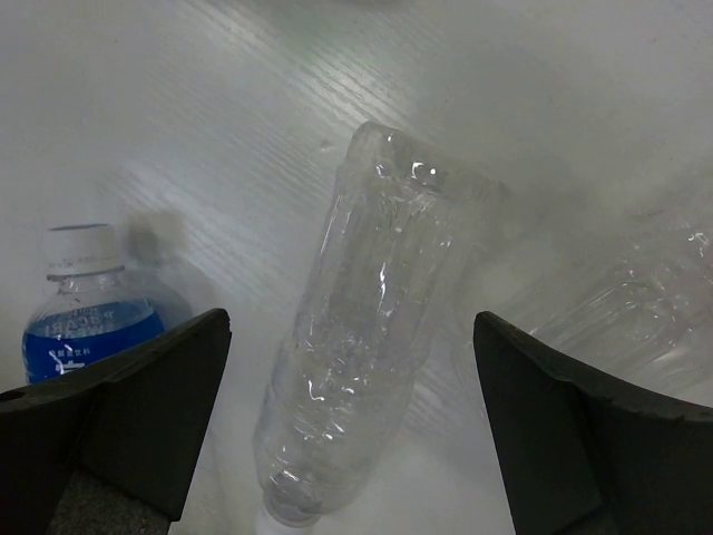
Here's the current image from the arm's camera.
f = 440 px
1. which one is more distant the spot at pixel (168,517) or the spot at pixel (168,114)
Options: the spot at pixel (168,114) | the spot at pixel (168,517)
the spot at pixel (168,114)
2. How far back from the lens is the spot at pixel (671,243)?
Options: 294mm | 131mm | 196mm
196mm
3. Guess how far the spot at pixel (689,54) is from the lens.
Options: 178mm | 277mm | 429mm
178mm
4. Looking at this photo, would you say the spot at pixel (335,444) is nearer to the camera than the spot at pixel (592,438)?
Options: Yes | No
No
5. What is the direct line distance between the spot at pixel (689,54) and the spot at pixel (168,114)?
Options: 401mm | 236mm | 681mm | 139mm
236mm
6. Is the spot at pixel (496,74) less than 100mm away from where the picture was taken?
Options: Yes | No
No
